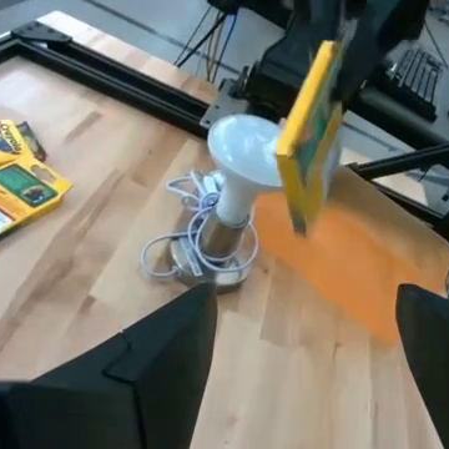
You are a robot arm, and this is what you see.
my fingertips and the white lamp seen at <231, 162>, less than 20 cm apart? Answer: no
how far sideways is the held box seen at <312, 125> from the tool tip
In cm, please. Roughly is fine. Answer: right 1 cm
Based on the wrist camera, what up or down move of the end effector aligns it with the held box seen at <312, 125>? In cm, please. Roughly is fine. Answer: up 3 cm
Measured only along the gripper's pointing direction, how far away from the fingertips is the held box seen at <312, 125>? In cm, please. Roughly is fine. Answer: 11 cm
